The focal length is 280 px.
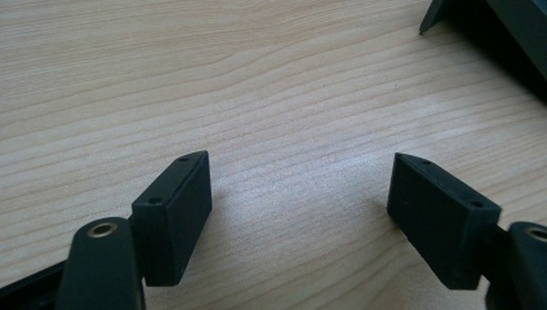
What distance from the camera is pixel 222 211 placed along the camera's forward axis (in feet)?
0.36

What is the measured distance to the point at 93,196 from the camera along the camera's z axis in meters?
0.11

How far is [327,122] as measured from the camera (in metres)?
0.13

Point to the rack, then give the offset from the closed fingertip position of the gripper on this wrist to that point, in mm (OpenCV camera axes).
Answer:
[527,30], offset (99, -61, 6)

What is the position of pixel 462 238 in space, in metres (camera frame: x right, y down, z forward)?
(0.043, 0.019, 0.064)

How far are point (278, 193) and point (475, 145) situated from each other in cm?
9.2

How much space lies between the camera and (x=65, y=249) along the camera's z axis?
0.10 m

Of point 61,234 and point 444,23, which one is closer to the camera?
point 61,234

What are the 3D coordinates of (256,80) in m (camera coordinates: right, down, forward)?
(-0.009, -0.038, 0.141)

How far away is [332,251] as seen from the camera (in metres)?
0.10

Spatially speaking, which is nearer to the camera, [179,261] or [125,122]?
[179,261]

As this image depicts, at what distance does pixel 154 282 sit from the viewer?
0.224 feet

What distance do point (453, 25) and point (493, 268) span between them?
0.508ft

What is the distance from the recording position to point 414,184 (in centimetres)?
8.0

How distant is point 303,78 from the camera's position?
0.14 m

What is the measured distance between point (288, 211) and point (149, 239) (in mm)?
57

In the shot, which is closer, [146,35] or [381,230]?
[381,230]

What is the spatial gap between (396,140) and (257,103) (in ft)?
0.22
